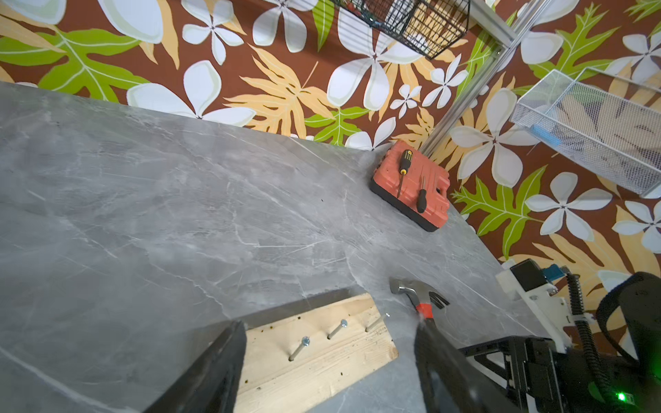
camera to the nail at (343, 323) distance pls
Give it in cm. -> ~27.0 cm
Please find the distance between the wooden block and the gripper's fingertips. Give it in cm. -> ~16.7 cm
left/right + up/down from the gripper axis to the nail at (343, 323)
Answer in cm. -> right: 1.6 cm, down: 15.0 cm
